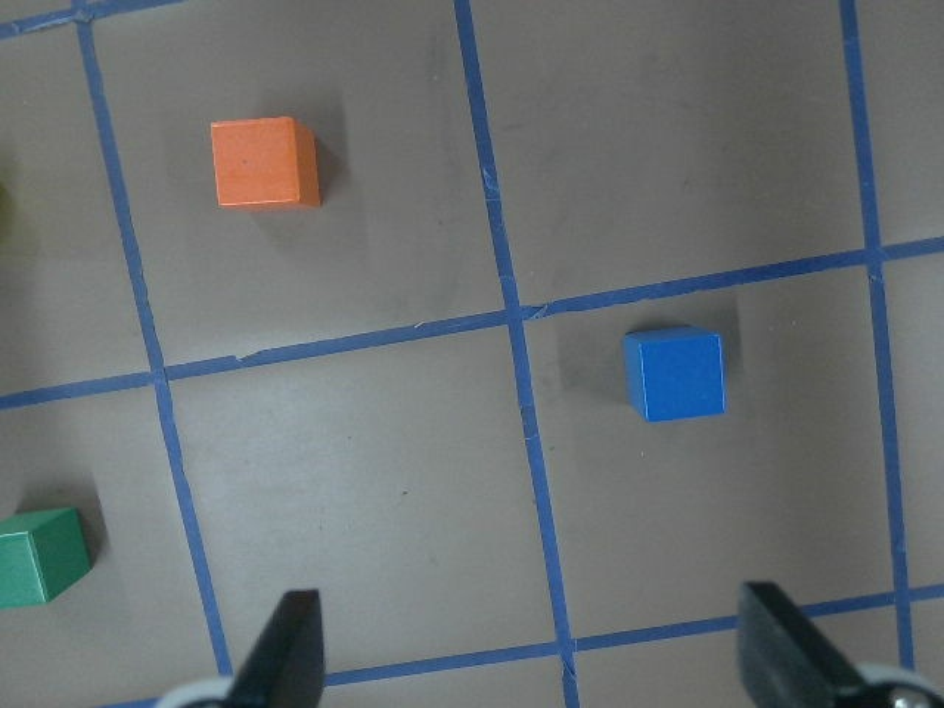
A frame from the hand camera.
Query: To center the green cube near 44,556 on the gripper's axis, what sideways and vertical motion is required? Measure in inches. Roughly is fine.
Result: Move the gripper 12 in left and 4 in down.
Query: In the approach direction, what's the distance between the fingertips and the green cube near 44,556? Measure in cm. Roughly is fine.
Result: The green cube near 44,556 is 27 cm ahead.
